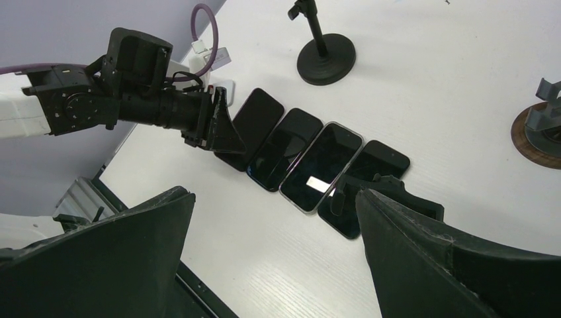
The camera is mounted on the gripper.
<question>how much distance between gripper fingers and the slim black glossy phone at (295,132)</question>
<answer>about 14 in</answer>
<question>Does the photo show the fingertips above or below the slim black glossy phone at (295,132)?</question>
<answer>below</answer>
